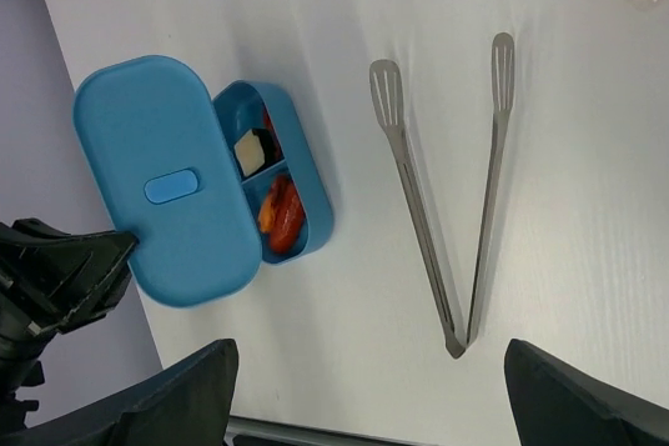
how much to nudge the hand left or right for the blue lid at (150, 134)
(Unit: cm) Answer: left by 16.8 cm
How far is the blue lid at (150, 134) beyond where the jaws currently end, along the gripper axis? (Unit: cm) Answer: around 24.6 cm
